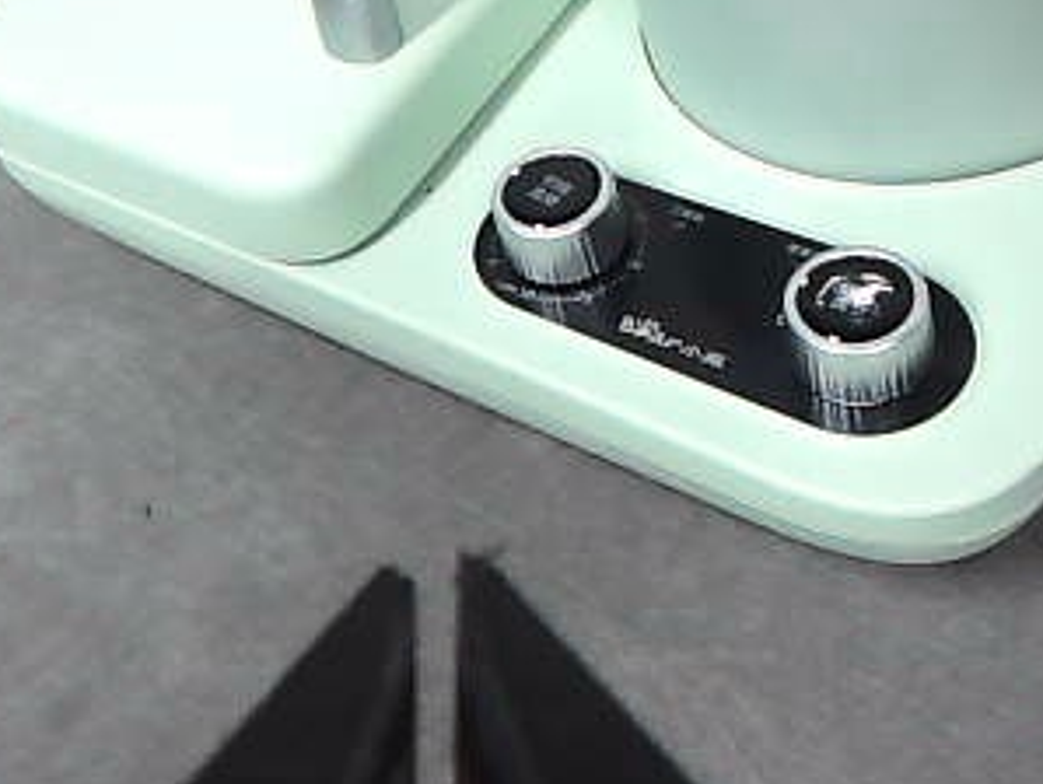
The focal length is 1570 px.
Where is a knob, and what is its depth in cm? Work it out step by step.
Position in the image: (862, 323)
Edge pixels: (857, 250), (857, 404)
Apparent size = 404 - 250 = 154 px
True size ≈ 3.7 cm
Depth = focal length × true size / apparent size = 1570 × 3.7 / 154 = 37.7 cm
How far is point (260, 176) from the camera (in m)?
0.428
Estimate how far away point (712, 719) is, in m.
0.384
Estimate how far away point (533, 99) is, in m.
0.461
